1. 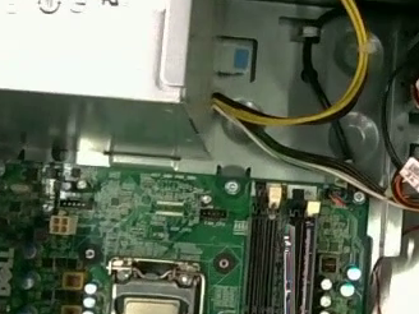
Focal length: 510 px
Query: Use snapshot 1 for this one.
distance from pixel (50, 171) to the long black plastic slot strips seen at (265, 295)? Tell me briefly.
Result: Estimated: 14.0cm.
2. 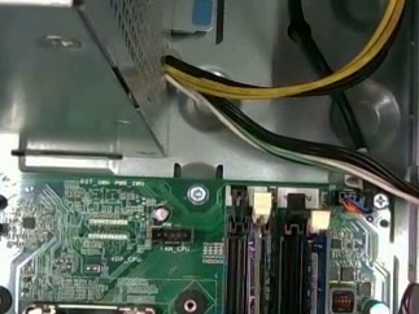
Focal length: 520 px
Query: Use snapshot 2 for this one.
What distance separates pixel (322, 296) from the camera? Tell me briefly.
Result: It's 18.5cm away.
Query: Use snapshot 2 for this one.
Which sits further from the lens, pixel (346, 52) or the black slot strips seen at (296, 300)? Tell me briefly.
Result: Farther: pixel (346, 52)
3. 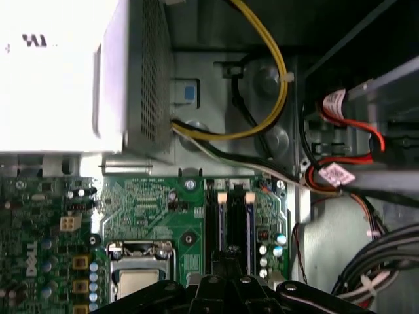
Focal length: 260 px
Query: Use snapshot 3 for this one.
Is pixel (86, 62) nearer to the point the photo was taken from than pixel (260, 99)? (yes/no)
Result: yes
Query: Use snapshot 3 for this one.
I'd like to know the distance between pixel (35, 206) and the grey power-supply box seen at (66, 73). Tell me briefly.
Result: They're about 17.8cm apart.
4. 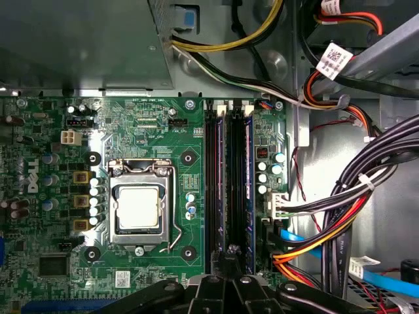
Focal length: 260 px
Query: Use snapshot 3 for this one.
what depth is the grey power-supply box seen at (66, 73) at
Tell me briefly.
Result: About 6.7cm.
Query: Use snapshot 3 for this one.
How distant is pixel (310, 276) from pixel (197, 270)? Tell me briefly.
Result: Close to 10.1cm.
